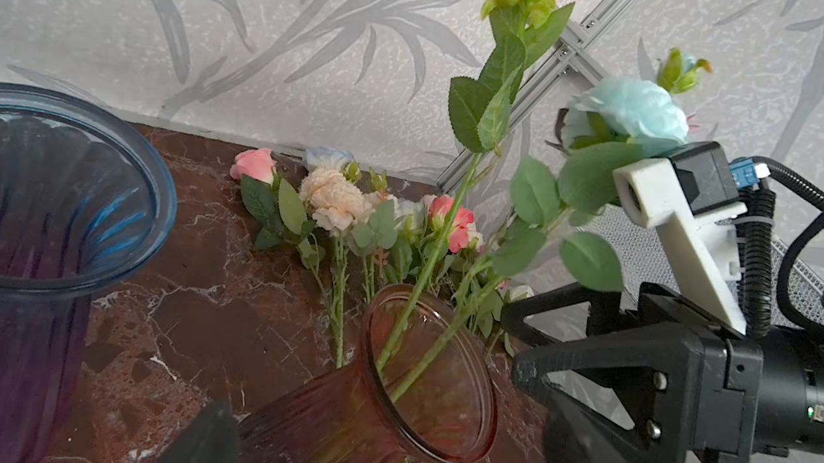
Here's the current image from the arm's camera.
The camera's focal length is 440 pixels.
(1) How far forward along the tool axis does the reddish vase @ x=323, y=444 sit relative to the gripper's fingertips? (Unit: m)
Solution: 0.103 meters.
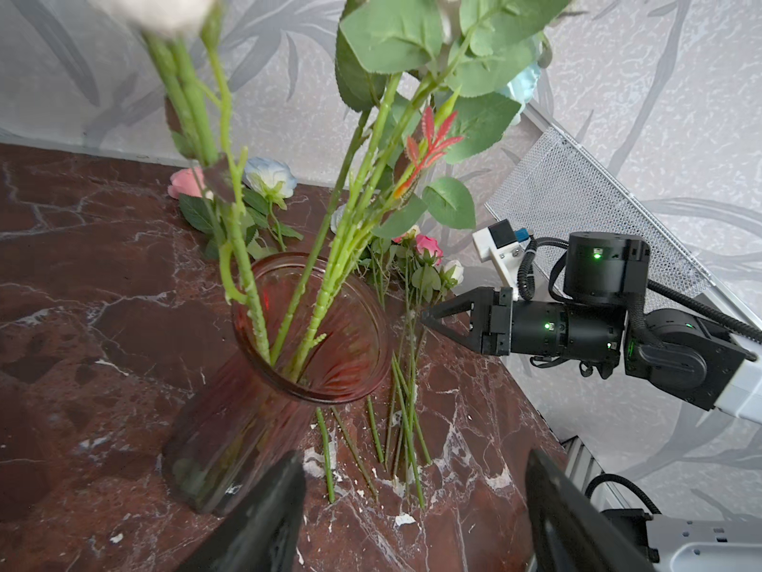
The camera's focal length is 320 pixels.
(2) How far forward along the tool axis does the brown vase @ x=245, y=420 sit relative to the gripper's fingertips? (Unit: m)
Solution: 0.086 meters.
